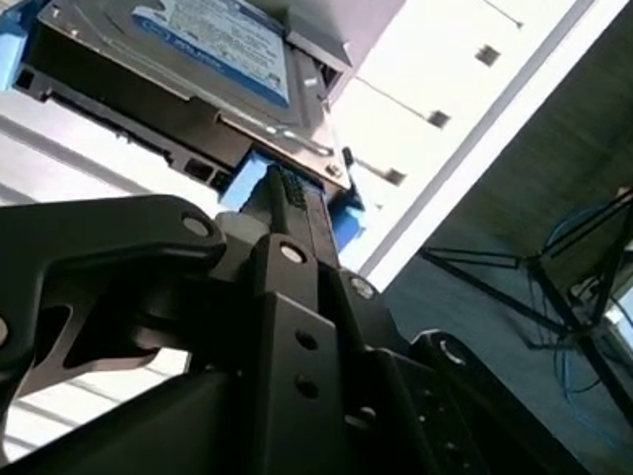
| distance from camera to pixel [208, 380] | 8.6 centimetres |
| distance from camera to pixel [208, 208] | 37.1 centimetres |
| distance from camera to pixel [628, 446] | 178.3 centimetres |
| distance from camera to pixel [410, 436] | 8.6 centimetres |
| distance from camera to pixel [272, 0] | 30.3 centimetres |
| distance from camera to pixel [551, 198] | 135.3 centimetres |
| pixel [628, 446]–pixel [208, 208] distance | 176.2 centimetres |
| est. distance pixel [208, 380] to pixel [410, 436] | 2.8 centimetres |
